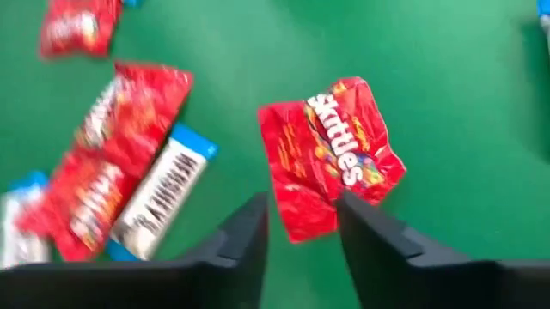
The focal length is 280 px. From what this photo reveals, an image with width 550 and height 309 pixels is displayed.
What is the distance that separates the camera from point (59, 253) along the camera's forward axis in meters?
0.186

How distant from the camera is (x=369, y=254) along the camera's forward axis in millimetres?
76

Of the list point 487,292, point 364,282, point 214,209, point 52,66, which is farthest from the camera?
point 52,66

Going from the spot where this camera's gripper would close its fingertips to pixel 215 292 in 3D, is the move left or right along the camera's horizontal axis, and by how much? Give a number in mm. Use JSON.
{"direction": "left", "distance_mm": 21}

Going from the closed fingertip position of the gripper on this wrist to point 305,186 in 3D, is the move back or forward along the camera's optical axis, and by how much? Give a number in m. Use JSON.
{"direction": "forward", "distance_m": 0.045}

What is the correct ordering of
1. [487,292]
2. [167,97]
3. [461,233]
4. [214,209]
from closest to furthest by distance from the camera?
[487,292] < [461,233] < [214,209] < [167,97]

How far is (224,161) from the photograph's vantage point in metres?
0.180

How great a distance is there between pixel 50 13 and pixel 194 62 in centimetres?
16.9

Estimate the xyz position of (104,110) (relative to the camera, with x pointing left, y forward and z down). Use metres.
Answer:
(0.121, 0.191, -0.031)

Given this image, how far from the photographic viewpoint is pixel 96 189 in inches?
7.14

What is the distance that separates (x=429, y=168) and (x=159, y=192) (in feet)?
0.525

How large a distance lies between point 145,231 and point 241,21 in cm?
16.3

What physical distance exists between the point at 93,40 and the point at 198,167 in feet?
0.511

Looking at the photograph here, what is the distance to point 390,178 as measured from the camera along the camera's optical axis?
5.81 inches

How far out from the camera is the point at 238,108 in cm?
18.9

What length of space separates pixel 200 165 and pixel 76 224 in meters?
0.089

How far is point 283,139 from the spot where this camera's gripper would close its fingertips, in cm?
6.2

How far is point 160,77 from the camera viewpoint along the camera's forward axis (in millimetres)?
201

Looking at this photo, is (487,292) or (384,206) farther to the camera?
(384,206)

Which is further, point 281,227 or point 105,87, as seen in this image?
point 105,87

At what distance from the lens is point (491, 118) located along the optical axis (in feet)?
0.495

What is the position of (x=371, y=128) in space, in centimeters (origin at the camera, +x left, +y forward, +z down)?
(-5.1, 15.5, -1.5)

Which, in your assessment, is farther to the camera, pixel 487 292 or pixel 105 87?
pixel 105 87

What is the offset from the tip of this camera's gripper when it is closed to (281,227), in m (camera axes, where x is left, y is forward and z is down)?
(0.010, 0.050, 0.023)

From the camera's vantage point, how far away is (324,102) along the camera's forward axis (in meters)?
0.163

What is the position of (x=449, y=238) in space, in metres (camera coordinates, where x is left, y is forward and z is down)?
(-0.085, 0.139, 0.042)

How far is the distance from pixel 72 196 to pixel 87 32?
0.140 meters
